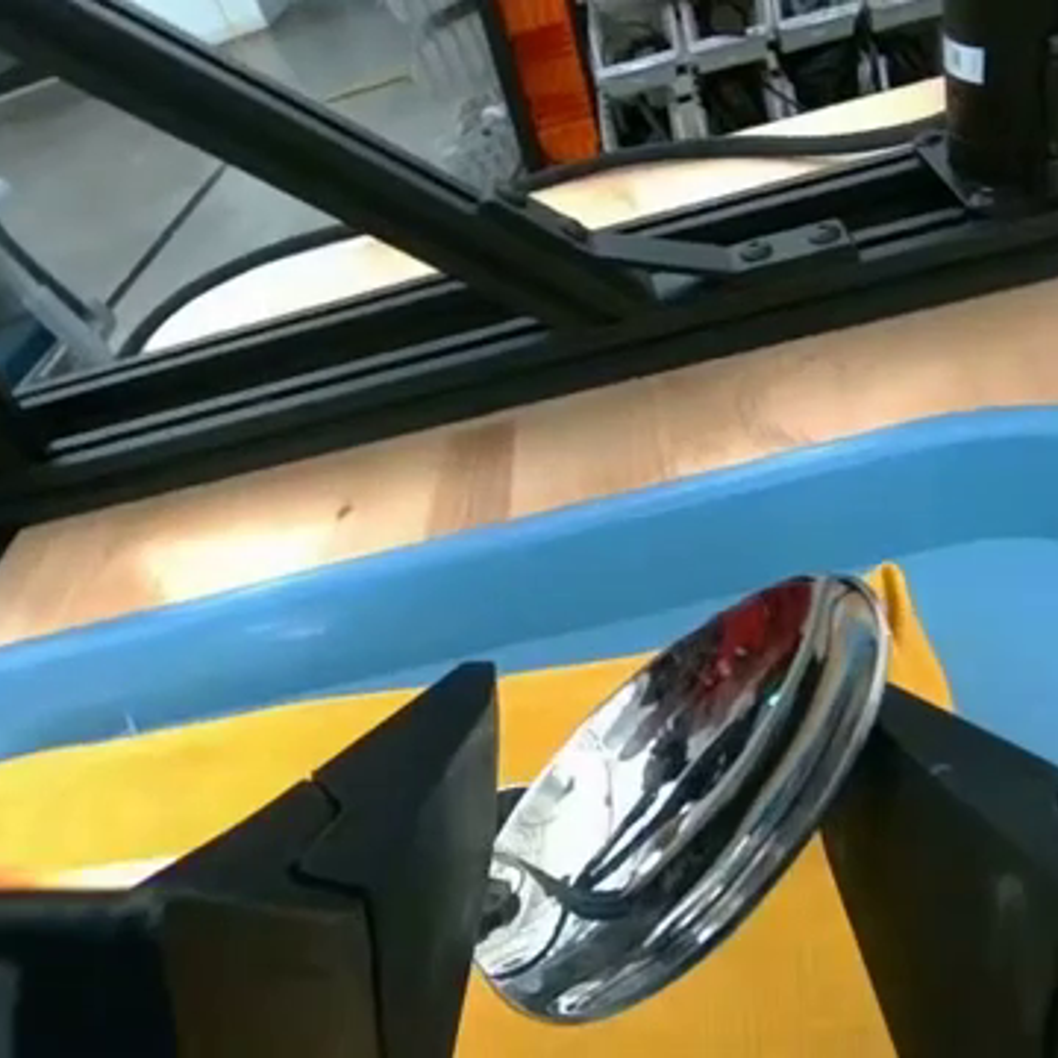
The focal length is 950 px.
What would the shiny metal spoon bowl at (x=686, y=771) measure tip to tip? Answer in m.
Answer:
~0.052 m
